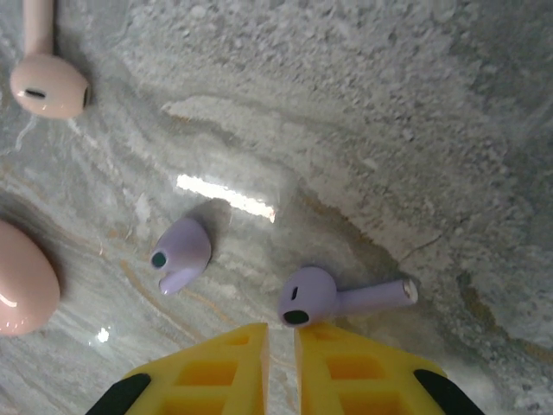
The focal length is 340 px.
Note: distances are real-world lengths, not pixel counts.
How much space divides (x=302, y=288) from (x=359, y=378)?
2.3 centimetres

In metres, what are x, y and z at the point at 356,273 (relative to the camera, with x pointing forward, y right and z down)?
(0.085, 0.020, 0.017)

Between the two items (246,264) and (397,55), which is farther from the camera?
(246,264)

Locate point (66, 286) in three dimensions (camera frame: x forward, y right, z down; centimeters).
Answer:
(13.7, -8.7, 3.2)

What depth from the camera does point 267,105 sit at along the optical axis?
0.074 m

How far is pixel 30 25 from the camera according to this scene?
8.1 centimetres

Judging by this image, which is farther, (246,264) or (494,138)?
(246,264)

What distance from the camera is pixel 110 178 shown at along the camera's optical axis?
101 mm

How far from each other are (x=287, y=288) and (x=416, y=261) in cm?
3.2

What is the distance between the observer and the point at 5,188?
0.122 metres

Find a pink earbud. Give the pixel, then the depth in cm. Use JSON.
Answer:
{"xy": [47, 82], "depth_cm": 8.1}

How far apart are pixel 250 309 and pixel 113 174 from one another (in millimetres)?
58

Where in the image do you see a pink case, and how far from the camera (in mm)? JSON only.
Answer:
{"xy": [22, 281], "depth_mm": 118}

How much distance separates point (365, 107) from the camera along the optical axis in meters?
0.067

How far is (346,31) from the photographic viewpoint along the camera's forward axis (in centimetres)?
6.2

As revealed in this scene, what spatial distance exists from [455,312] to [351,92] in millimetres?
57

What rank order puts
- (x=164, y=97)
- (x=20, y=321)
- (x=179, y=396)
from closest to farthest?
(x=179, y=396), (x=164, y=97), (x=20, y=321)

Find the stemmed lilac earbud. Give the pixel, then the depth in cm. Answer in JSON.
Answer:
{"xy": [341, 298], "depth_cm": 8.8}

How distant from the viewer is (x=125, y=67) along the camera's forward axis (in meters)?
0.083

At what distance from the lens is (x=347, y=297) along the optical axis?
0.286 feet
